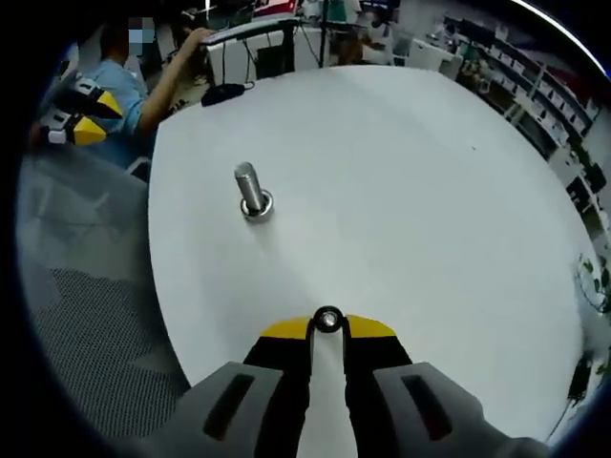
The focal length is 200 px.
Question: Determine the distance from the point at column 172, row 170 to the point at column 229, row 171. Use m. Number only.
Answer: 0.121

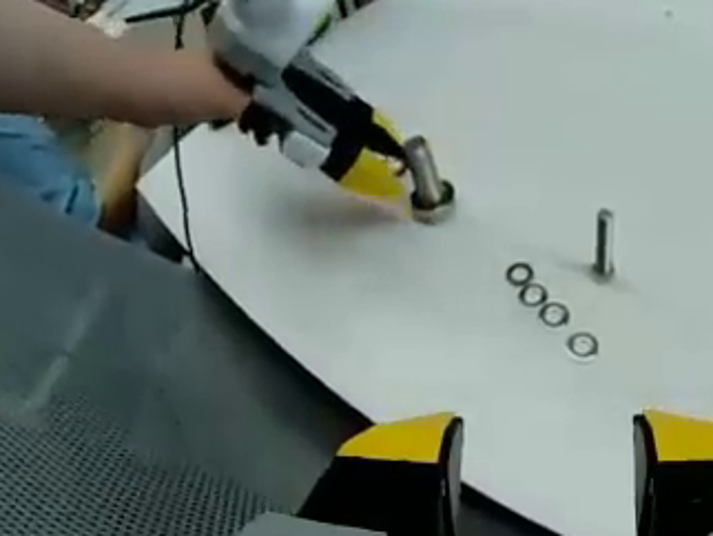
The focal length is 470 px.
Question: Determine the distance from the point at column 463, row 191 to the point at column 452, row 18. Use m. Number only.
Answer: 0.364

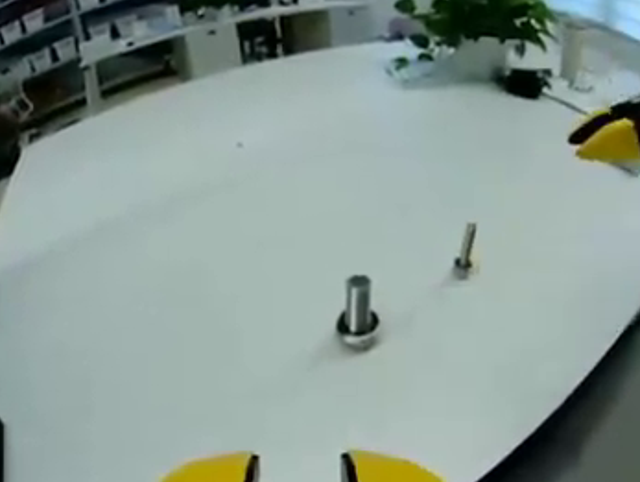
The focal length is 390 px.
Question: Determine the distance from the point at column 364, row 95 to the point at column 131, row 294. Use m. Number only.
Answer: 0.654

